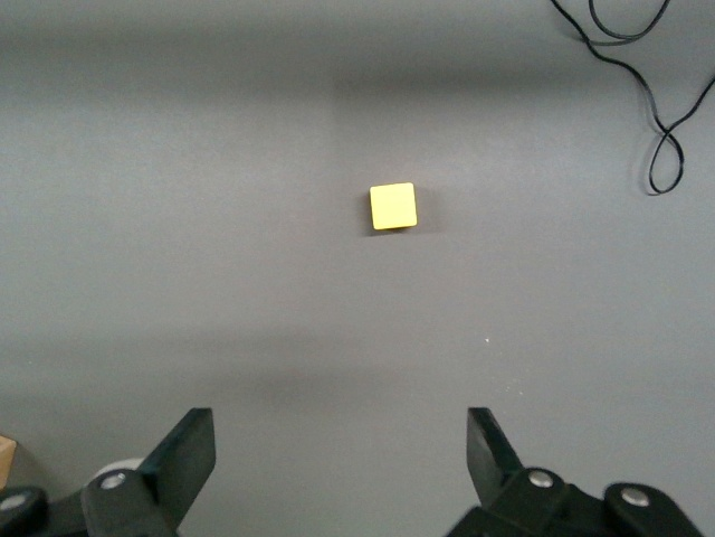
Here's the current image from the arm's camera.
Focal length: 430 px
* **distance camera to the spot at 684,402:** 55.7 cm
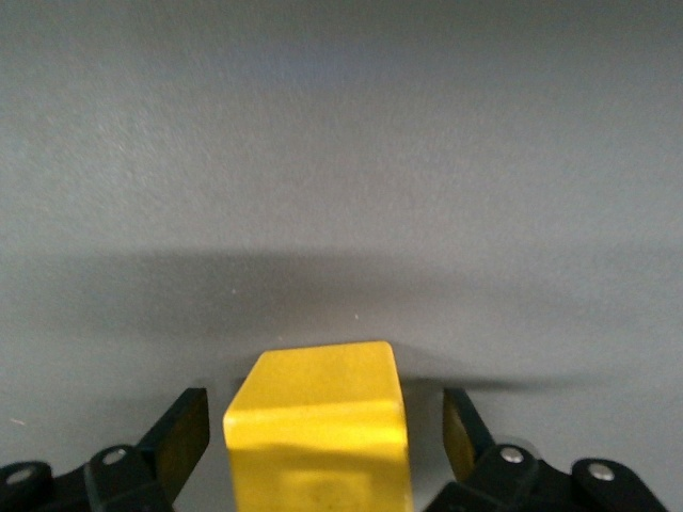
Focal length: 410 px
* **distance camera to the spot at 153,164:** 15.3 cm
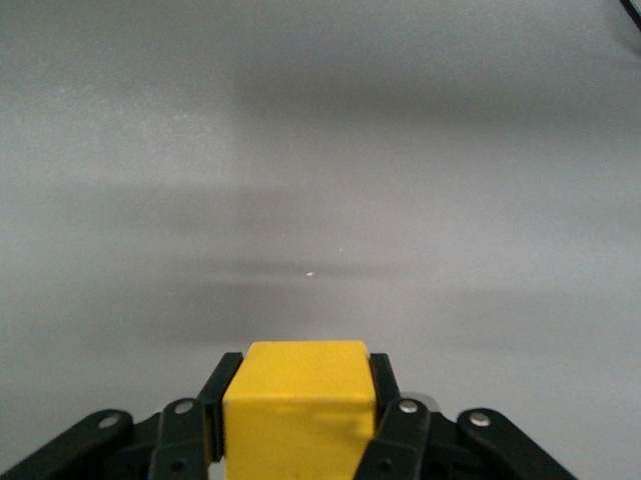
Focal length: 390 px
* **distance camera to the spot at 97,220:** 30.7 cm
